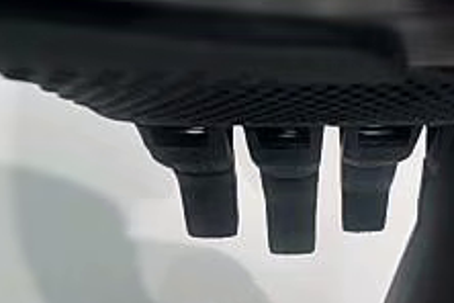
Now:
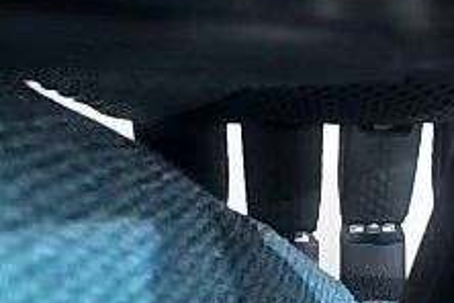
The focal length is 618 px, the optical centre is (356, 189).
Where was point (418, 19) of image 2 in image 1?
on the gripper
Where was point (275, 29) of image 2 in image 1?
on the gripper
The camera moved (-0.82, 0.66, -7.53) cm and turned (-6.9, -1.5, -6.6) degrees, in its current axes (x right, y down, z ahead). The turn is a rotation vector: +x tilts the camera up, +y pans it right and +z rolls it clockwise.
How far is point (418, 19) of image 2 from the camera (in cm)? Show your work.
Match in image 1: it moves with the camera, so can't triangulate
Depth ~ 6.1 cm
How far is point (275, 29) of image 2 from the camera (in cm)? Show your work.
Match in image 1: it moves with the camera, so can't triangulate
Depth ~ 6.1 cm
